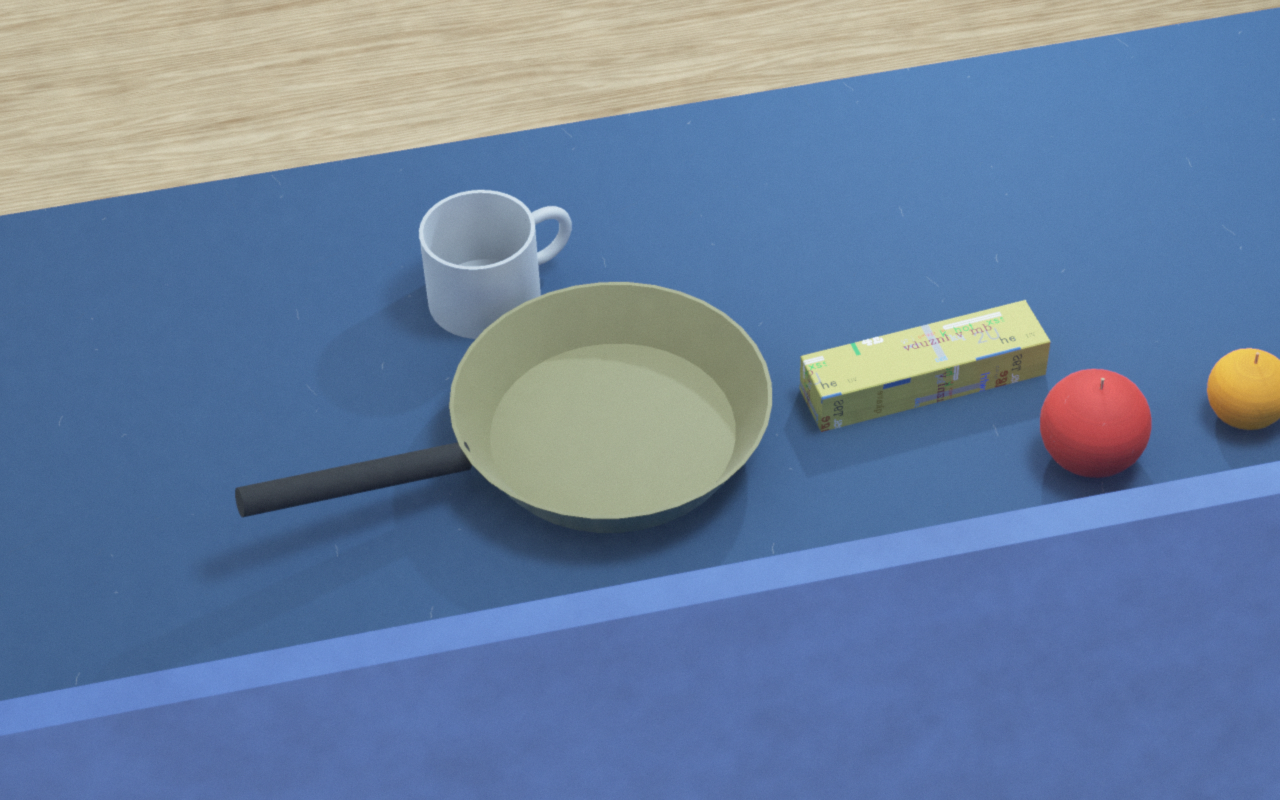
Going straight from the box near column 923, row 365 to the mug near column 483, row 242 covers 0.38m.
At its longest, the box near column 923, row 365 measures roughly 0.19m.
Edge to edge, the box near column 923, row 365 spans 0.06m.
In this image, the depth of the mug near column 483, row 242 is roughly 1.91m.
